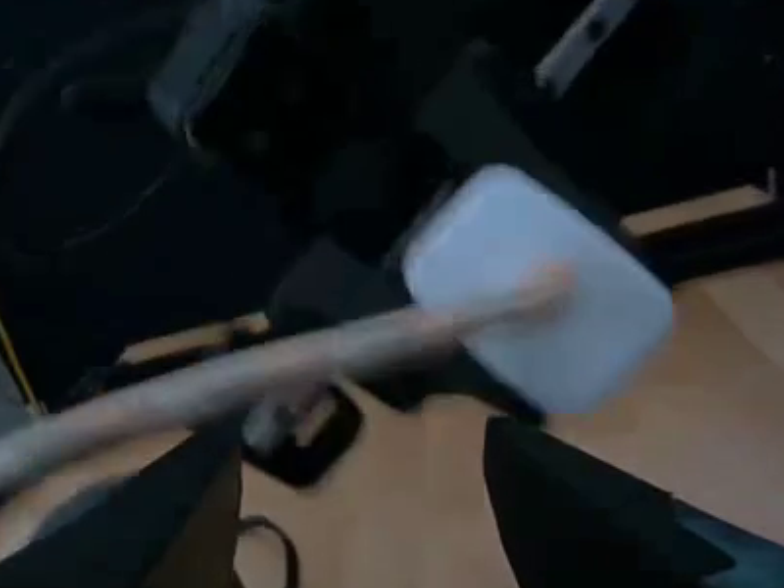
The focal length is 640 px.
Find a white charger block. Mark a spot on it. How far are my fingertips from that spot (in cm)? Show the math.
Where the fingertips would meet: at (359, 444), depth ≈ 11.0 cm
White charger block: at (506, 230), depth ≈ 10.6 cm
Ahead = object depth − fingertip depth = 10.6 − 11.0 = -0.4 cm
Right of the fingertips ≈ 2.4 cm
Down from the fingertips ≈ -3.6 cm
Total distance = √(ahead² + right² + down²) = √((-0.4)² + 2.4² + (-3.6)²) = 4.3 cm
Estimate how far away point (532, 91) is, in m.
0.161
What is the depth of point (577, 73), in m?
0.174
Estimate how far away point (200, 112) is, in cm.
16.9
